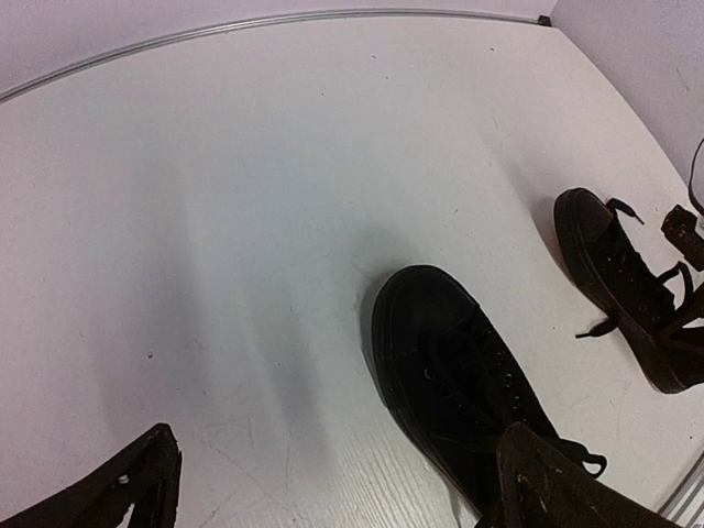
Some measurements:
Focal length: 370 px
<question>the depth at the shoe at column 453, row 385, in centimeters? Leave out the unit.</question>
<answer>21.7</answer>
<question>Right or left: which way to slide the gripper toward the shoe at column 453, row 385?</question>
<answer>right</answer>
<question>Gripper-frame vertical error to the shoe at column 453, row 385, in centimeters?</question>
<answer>down by 7.8</answer>
